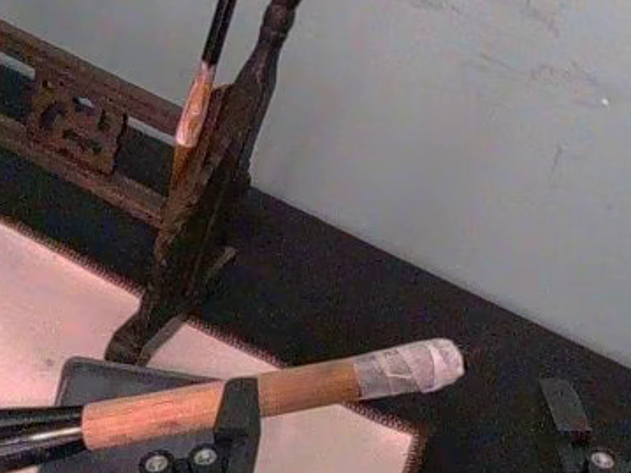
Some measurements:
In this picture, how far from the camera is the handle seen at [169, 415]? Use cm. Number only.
21.1

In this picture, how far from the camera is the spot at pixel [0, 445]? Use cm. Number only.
20.7

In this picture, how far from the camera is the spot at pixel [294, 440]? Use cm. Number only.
31.5

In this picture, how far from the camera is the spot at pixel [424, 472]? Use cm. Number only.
32.7

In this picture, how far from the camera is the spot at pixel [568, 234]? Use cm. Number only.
43.5

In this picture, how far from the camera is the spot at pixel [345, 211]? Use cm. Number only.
48.3

